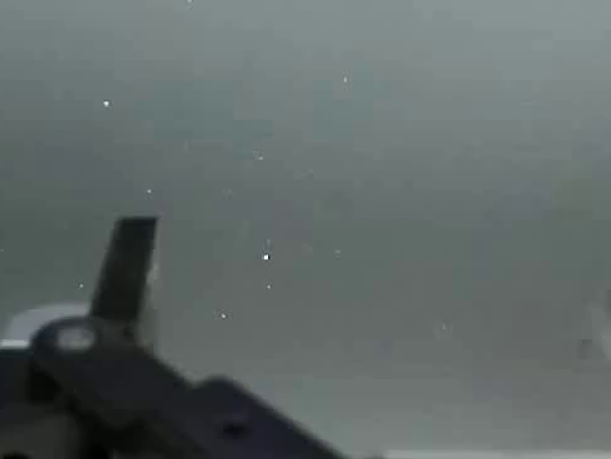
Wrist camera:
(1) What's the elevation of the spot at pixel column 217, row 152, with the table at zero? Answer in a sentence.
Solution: Relative to the table, the height of the spot at pixel column 217, row 152 is 0.000m.
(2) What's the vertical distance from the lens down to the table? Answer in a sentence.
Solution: The lens's height over the table is 0.499m.
